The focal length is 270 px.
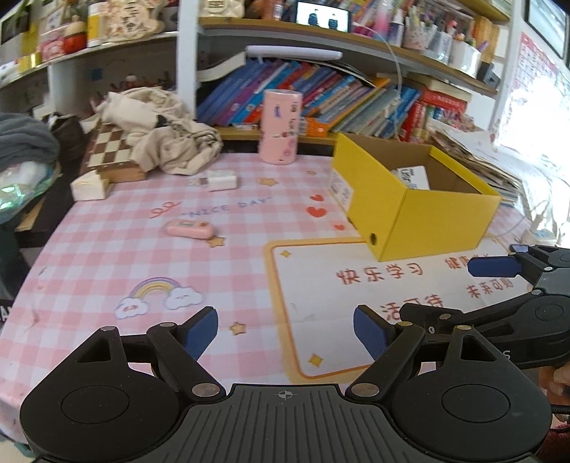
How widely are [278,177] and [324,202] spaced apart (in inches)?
4.58

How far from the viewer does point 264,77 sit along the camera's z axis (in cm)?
61.8

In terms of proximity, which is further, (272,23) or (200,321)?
(272,23)

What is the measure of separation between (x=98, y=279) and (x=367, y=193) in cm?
39.3

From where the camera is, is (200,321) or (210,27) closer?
(200,321)

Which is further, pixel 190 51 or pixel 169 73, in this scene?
pixel 169 73

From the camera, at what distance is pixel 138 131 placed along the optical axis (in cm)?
46.3

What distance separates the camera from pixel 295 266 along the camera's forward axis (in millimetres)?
347

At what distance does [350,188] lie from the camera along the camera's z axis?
0.44 meters

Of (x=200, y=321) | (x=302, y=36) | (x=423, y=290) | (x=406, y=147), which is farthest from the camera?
(x=302, y=36)

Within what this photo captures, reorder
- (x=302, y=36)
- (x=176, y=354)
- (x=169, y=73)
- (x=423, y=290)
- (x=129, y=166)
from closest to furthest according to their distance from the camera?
(x=176, y=354) → (x=423, y=290) → (x=129, y=166) → (x=302, y=36) → (x=169, y=73)

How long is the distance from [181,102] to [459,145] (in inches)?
26.51

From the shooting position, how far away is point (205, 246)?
357mm

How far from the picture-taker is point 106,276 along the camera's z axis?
0.29 m

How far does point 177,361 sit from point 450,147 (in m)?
0.76

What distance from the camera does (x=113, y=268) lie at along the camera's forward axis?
0.30 meters

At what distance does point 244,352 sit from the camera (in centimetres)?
24.2

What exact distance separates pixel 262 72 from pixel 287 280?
1.801 ft

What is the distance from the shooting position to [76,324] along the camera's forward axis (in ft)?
0.75

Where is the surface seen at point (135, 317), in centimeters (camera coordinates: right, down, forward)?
(-16.4, 9.1, 25.4)

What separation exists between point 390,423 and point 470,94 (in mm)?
1043

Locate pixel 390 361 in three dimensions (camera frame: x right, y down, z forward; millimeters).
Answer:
(31, 38, 69)

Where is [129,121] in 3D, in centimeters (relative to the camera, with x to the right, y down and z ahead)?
(-30.2, -21.9, 43.7)
